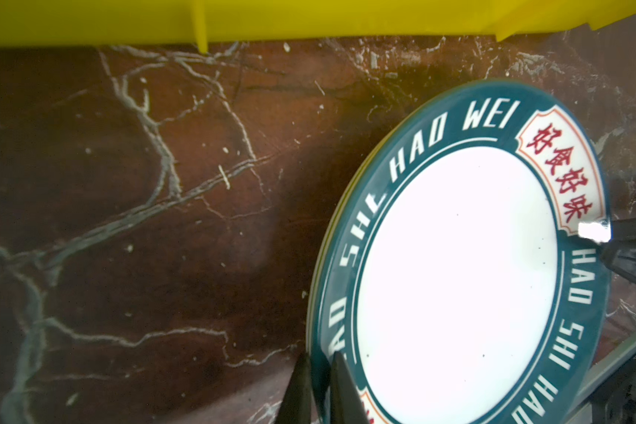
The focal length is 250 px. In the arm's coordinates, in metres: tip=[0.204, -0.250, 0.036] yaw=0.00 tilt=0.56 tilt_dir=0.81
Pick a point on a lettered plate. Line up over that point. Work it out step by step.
Lettered plate: at (459, 290)
Spot straight below the gripper: (295, 331)
Gap right in the picture ≈ 0.092 m
Gap up in the picture ≈ 0.011 m
Picture right, in the arm's axes = (cos(yaw), sin(yaw)) = (cos(0.00), sin(0.00)) = (1.000, 0.000)
Picture up, in the arm's axes = (-sin(yaw), cos(yaw)) = (0.000, 1.000)
Move = gap right * picture right + gap up * picture up = 0.092 * (1.000, 0.000) + 0.011 * (0.000, 1.000) = (0.092, 0.011) m
Target = tip + move = (0.204, -0.250) + (0.092, 0.011) = (0.296, -0.239) m
Distance to move = sqrt(0.092^2 + 0.011^2) = 0.093 m
Lined up before the move (within 0.02 m)? 0.093 >= 0.02, so no
